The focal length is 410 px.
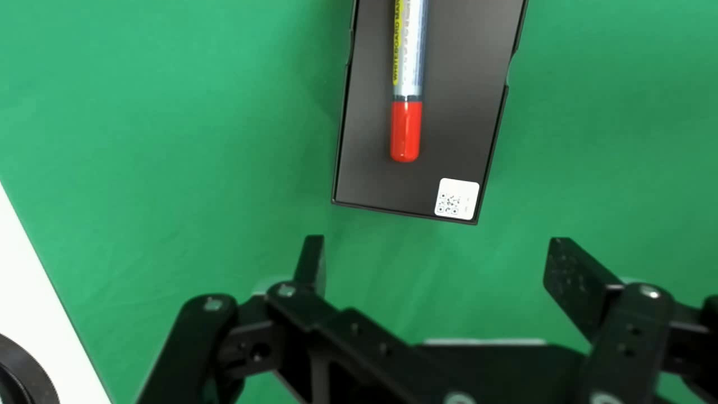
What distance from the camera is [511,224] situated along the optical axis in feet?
1.152

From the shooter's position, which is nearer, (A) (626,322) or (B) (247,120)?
(A) (626,322)

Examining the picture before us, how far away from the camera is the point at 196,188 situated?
36.7cm

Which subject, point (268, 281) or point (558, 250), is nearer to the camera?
point (558, 250)

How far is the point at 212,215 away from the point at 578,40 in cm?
33.1

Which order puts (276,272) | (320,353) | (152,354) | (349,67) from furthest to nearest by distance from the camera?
(152,354) → (276,272) → (349,67) → (320,353)

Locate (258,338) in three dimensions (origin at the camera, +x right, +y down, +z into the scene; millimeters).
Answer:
(-28, 37, 112)

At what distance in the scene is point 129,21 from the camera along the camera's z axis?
333 millimetres

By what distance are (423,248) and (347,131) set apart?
0.147m

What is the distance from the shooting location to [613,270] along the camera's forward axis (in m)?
0.354

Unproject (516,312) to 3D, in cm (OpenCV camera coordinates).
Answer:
(14.0, 9.9, 37.3)

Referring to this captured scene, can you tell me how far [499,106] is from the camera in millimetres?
256

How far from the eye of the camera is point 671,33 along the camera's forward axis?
0.301 m

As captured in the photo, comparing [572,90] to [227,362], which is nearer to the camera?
[227,362]

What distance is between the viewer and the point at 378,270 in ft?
1.223

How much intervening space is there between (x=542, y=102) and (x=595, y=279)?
23.0 cm

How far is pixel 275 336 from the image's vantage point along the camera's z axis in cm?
11.3

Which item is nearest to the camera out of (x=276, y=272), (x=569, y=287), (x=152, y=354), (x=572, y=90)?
(x=569, y=287)

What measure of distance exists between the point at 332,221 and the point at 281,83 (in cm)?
12.3

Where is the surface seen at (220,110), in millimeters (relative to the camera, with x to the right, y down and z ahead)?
(-118, -78, 346)

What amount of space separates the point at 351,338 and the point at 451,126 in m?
0.196

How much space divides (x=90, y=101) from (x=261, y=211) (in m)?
0.173

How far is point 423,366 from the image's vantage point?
78 mm
